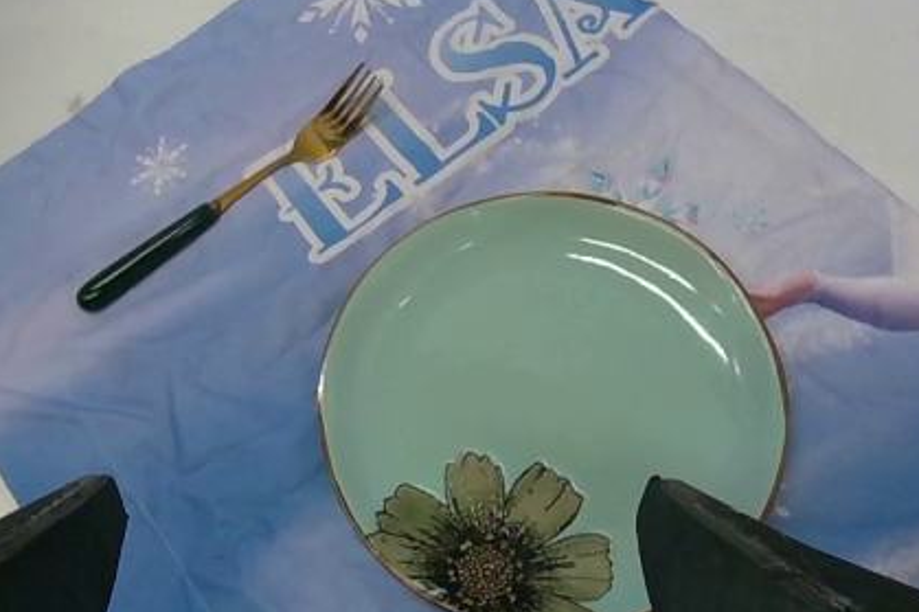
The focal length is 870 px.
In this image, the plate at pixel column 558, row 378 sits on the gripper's right.
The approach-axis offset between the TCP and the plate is 170 millimeters.
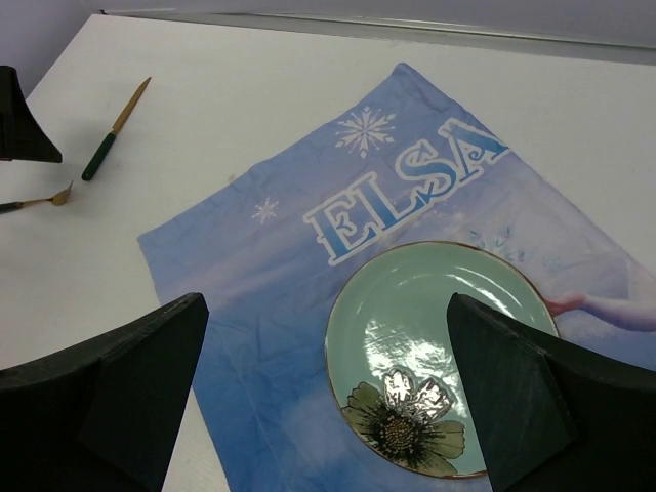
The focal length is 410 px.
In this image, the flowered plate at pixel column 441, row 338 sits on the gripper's right.
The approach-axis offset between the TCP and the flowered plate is 91 millimeters.
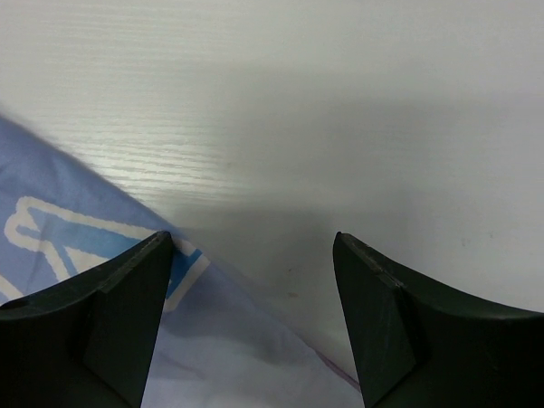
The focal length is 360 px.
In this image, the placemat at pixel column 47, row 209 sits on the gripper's left.
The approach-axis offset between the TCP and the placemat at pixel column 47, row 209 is 7 millimeters.
